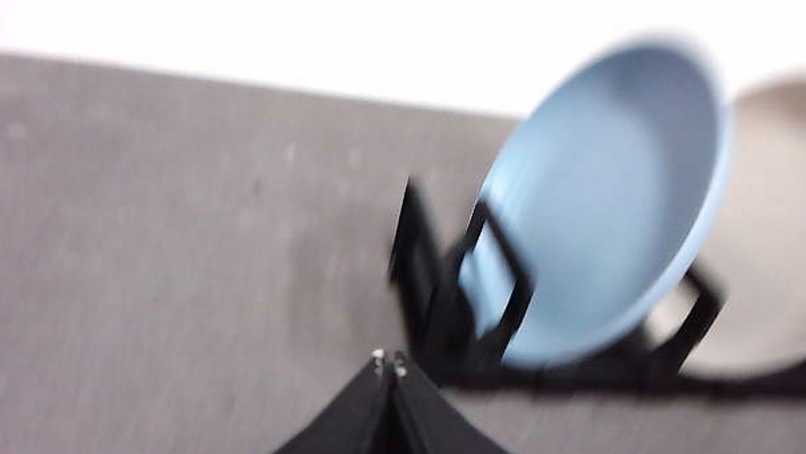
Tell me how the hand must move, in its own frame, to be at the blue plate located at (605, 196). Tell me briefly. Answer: It's 5.2 inches right, 1.1 inches down and 9.7 inches forward.
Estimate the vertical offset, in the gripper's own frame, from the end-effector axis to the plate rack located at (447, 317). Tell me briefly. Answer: Shift 3.1 inches down.
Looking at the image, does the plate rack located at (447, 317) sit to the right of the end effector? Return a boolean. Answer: True
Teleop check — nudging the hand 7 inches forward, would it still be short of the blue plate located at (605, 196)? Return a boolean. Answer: True
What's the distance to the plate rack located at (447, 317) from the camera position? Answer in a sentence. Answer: The plate rack located at (447, 317) is at a depth of 13.1 inches.
